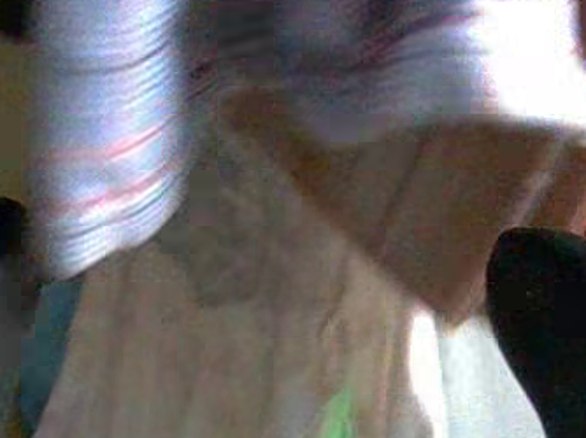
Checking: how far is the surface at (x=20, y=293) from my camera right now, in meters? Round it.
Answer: Close to 0.09 meters.
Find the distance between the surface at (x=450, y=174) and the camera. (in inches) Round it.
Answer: About 6 inches from the camera.
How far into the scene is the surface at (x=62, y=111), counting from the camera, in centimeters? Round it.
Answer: Close to 7 centimeters.
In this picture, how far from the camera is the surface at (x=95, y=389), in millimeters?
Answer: Estimated at 458 millimeters.
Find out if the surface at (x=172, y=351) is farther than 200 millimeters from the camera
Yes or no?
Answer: yes
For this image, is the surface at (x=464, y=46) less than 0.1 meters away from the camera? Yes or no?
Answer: yes
